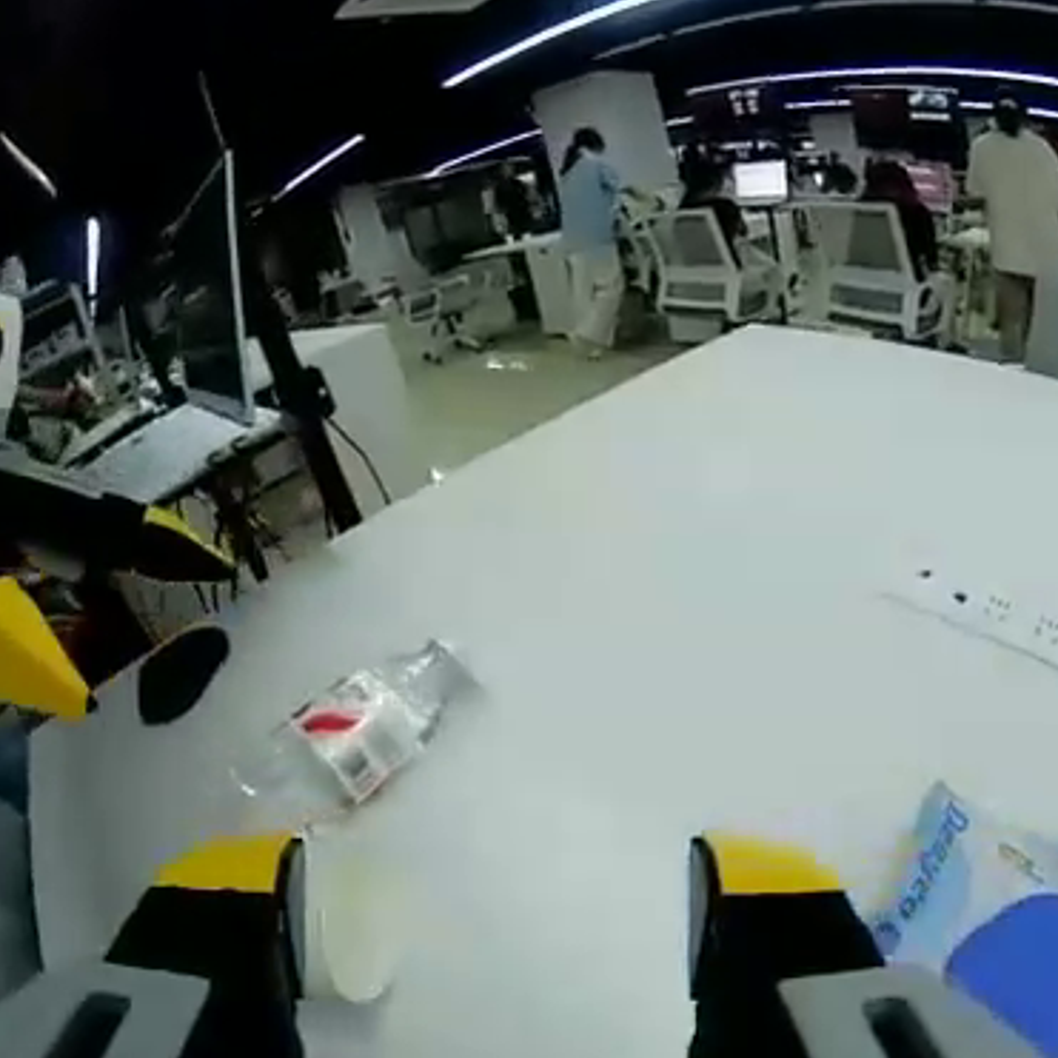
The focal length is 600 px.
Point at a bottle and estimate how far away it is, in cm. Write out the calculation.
Position in the image: (357, 731)
Edges: (319, 696), (384, 783)
Apparent span = √((384 - 319)² + (783 - 696)²) = 109 px
Real span ≈ 5.8 cm
Depth = focal length × real span / apparent span = 600 × 5.8 / 109 = 31.9 cm
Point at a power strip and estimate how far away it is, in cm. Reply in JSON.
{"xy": [968, 603], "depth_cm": 29.9}
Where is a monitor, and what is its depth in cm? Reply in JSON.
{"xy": [206, 240], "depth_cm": 46.5}
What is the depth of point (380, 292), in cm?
478.2
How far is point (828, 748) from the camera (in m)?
0.260
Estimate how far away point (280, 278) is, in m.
4.740
